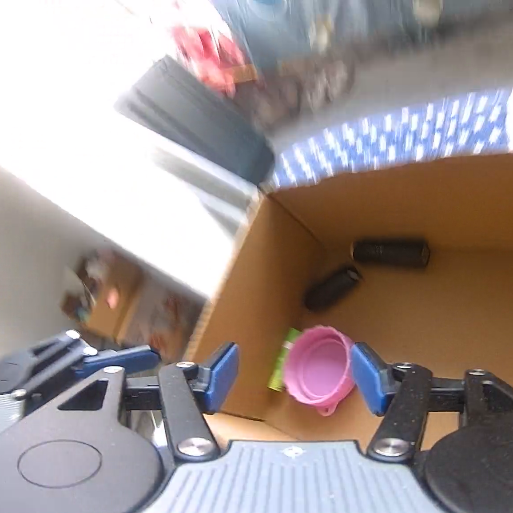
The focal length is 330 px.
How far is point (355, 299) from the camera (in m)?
0.34
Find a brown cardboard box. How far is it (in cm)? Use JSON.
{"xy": [466, 177], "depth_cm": 20.8}
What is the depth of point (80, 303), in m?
1.27
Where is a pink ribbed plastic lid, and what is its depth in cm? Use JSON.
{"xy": [318, 371], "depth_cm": 31.4}
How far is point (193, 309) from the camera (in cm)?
148.3
